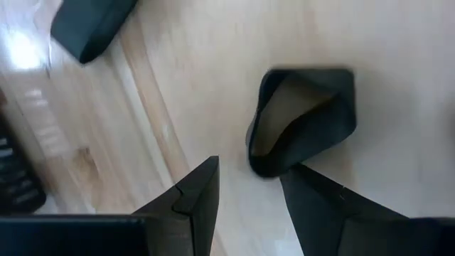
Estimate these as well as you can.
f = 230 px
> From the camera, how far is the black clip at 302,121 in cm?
The depth is 9.6 cm.
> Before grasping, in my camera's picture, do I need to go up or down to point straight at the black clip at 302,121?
Up, toward the black clip at 302,121.
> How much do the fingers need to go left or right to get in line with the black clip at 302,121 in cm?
For the black clip at 302,121: 2.1 cm to the right.
